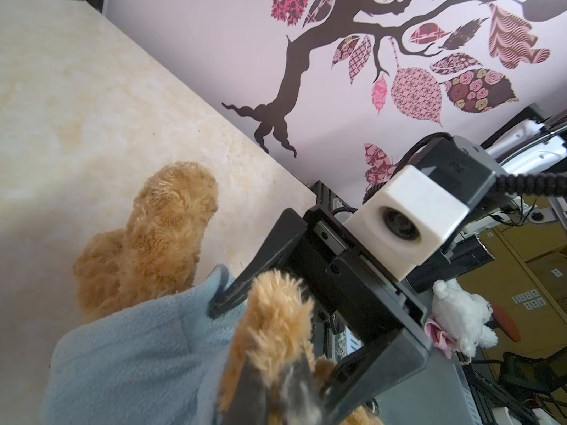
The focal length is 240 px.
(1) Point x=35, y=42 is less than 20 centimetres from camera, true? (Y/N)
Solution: N
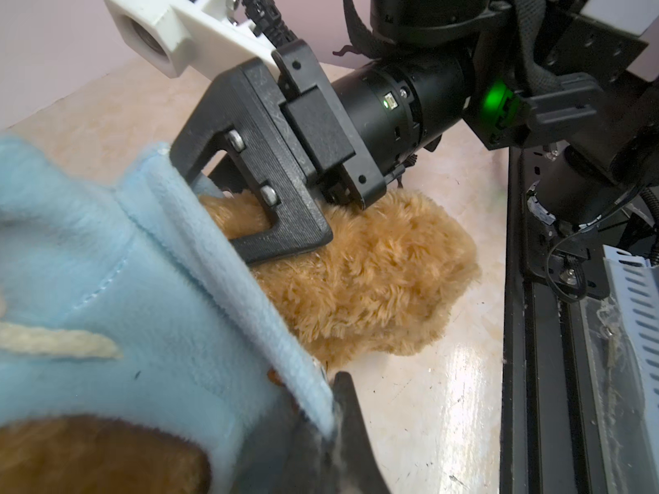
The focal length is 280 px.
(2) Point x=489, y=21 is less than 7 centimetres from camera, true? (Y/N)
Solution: N
